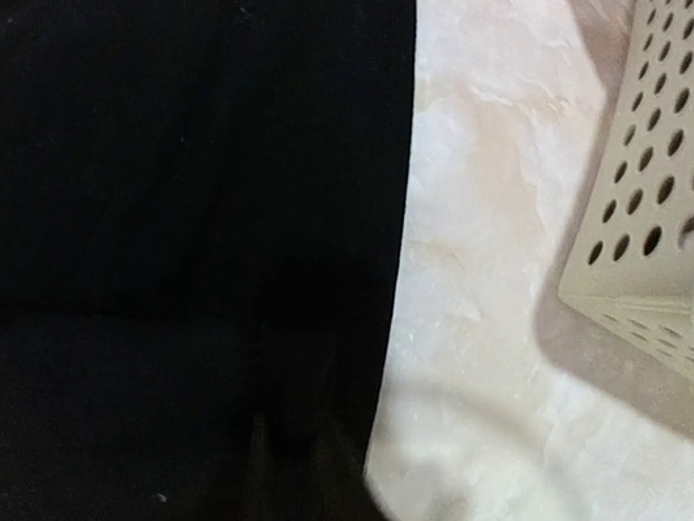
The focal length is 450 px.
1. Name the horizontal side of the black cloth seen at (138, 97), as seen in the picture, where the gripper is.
right
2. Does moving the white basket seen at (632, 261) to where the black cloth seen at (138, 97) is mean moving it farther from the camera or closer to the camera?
farther
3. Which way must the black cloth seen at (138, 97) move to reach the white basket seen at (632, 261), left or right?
right
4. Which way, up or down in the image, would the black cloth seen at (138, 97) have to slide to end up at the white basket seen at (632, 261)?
down
